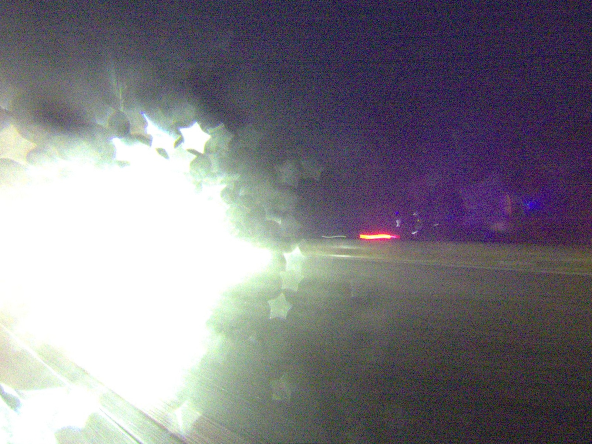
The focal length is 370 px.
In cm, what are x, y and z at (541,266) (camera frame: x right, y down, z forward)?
(778, 136, 1142)

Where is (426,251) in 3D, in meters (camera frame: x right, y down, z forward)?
(5.11, 1.12, 14.23)

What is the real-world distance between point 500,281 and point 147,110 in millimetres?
9535

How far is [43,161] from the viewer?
3.68 metres

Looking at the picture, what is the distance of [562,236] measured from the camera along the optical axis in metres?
11.2

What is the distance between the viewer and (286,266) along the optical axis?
1347 centimetres

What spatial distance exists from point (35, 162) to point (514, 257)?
513 inches

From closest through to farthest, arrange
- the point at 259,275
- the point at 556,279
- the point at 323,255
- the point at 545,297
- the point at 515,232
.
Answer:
the point at 545,297 < the point at 556,279 < the point at 259,275 < the point at 515,232 < the point at 323,255

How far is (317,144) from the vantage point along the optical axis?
1629 millimetres

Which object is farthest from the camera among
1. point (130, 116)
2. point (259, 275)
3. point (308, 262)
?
point (308, 262)

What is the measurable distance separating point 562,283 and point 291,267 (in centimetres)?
768

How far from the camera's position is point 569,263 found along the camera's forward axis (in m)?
11.0

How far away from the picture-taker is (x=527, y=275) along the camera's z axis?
32.1 ft

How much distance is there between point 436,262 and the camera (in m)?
13.7

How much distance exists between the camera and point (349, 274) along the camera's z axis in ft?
35.1

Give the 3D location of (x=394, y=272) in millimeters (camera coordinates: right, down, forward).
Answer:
(2953, 1465, 10972)

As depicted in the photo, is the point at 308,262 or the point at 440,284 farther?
the point at 308,262

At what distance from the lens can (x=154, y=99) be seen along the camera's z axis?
1192 mm

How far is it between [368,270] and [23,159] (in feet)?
32.0

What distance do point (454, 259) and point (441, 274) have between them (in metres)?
3.40

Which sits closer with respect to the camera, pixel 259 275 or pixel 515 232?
pixel 259 275

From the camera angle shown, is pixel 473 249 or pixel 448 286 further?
pixel 473 249

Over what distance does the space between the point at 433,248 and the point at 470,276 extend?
4.43m
